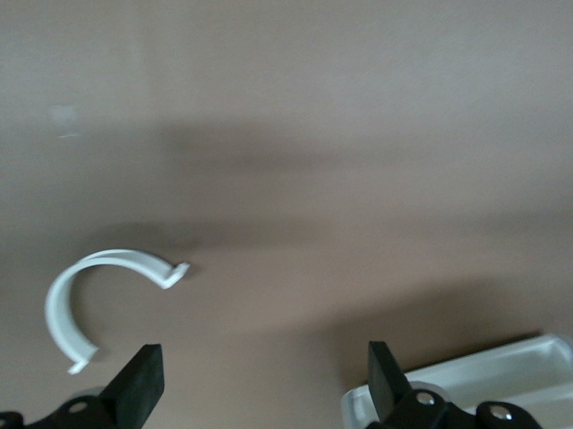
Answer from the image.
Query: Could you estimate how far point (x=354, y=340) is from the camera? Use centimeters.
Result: approximately 43.0 cm
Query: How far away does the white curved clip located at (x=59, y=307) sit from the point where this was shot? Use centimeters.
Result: approximately 39.7 cm
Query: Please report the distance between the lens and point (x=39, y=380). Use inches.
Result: approximately 17.5 in
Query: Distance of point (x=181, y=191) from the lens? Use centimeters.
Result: approximately 36.8 cm
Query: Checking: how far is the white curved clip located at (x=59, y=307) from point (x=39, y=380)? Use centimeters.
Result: approximately 13.1 cm
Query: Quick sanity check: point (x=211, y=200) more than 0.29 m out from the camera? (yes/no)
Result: yes
